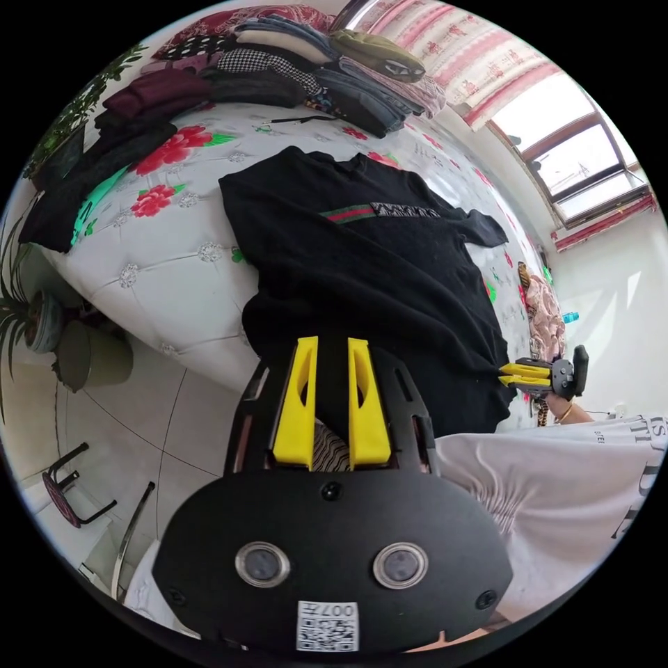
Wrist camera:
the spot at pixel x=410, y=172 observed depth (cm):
37.1
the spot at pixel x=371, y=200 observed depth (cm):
30.0
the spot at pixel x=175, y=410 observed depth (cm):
71.8
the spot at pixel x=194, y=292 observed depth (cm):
18.0
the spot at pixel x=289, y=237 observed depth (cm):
21.7
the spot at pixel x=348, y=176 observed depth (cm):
29.4
